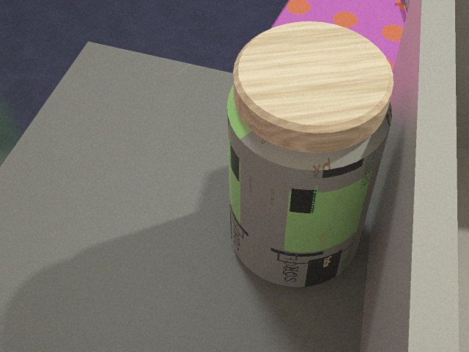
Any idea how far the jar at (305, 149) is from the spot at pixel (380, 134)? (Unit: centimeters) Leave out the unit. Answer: 3.4
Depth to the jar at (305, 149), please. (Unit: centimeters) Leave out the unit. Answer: 23.8
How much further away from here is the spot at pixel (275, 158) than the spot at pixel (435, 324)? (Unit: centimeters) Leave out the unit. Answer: 6.4
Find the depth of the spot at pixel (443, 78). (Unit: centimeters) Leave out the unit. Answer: 24.2
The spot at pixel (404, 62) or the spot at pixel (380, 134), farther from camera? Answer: spot at pixel (404, 62)
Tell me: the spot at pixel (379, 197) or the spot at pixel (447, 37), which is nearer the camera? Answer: spot at pixel (447, 37)
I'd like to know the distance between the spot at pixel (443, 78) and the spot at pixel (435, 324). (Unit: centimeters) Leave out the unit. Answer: 10.2
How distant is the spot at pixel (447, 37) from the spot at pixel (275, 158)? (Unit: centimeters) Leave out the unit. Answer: 8.5
